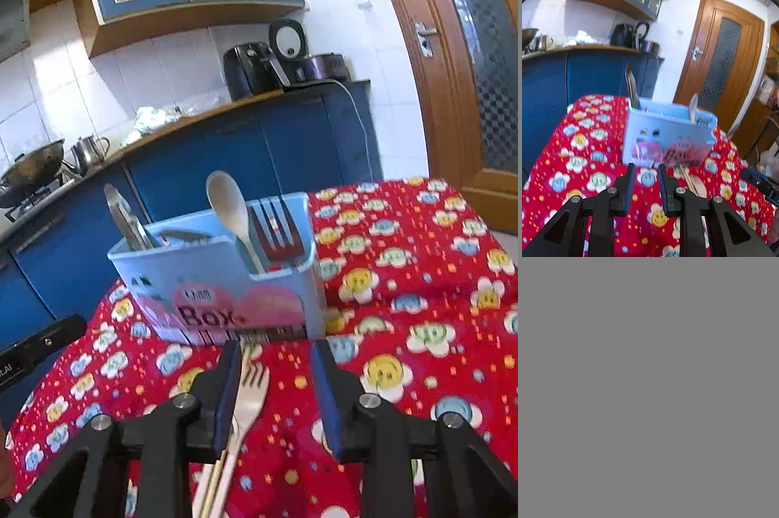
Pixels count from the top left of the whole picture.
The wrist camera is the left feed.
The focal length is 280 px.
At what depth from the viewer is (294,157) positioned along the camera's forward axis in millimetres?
1030

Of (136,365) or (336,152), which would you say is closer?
(136,365)

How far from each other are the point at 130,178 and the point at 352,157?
1.012 metres

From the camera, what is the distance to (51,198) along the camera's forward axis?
21.64 inches

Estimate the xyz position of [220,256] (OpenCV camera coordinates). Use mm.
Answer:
(-27, -2, 204)

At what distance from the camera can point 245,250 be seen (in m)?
0.249

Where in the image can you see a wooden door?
(500, 72)

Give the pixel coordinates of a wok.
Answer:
(29, 168)

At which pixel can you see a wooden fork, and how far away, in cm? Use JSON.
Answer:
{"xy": [250, 395], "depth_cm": 19.6}

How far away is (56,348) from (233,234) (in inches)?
7.15

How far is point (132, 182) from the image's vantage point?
0.689 meters

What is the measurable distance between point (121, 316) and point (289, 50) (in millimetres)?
1521

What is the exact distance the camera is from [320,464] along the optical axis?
5.39 inches

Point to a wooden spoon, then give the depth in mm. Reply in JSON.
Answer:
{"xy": [232, 210], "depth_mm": 242}

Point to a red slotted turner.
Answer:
(276, 233)

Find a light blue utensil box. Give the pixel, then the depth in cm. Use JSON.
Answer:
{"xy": [223, 279], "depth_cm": 21.7}

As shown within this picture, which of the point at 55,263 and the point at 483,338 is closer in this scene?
the point at 483,338

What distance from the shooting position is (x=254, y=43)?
991mm

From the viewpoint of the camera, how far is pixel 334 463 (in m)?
0.134

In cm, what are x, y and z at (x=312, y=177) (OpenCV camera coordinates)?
(21.7, -33.8, 111.9)

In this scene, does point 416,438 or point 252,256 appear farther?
point 252,256

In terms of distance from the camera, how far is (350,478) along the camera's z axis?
12.1cm

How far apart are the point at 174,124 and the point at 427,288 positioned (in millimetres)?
724
